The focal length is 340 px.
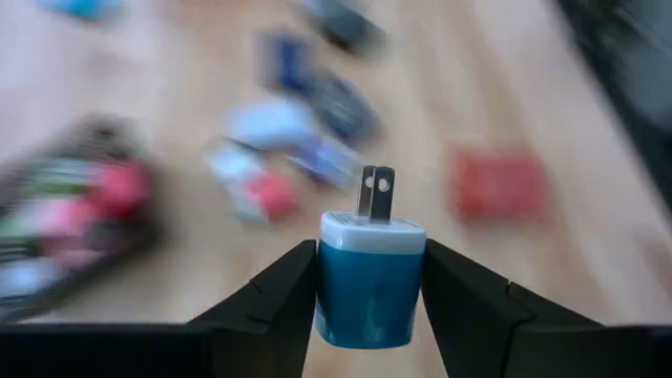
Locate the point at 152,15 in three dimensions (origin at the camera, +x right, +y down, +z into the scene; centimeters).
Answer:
(-22.4, -21.3, 40.5)

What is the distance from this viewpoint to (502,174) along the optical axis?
235mm

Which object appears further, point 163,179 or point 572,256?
point 163,179

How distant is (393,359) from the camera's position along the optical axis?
0.23 metres

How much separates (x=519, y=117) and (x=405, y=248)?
0.791 feet

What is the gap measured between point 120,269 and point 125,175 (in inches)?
3.01

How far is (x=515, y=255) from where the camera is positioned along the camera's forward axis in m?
0.24

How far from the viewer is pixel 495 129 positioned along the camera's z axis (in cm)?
27.8

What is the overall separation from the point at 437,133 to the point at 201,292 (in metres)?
0.23

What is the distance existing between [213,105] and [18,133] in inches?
8.69

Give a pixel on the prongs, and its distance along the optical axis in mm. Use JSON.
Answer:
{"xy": [377, 194], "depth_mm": 100}

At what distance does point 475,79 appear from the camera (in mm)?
300

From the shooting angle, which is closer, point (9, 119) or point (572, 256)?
point (572, 256)

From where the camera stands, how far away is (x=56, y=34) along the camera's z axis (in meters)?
0.42

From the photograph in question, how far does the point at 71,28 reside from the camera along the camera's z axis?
0.42 meters

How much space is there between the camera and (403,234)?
0.09m

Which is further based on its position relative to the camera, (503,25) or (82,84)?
(82,84)

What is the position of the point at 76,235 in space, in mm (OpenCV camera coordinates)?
(-203, 33, 259)

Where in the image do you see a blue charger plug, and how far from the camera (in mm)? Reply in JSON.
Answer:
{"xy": [370, 284], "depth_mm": 91}
